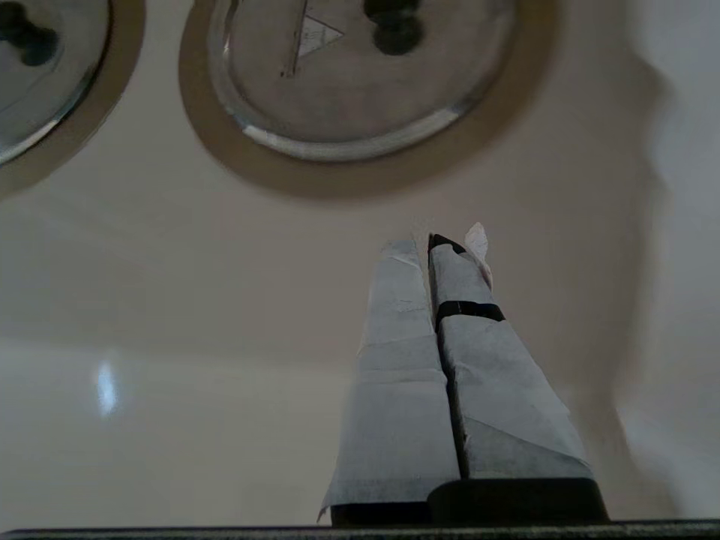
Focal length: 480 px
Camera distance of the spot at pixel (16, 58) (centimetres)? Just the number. 49.6
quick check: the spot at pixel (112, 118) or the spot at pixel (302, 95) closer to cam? spot at pixel (302, 95)
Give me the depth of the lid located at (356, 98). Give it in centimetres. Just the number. 37.7
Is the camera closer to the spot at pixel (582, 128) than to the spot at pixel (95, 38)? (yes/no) yes
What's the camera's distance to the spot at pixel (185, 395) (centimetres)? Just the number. 35.1
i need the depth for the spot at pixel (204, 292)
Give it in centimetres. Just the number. 37.4
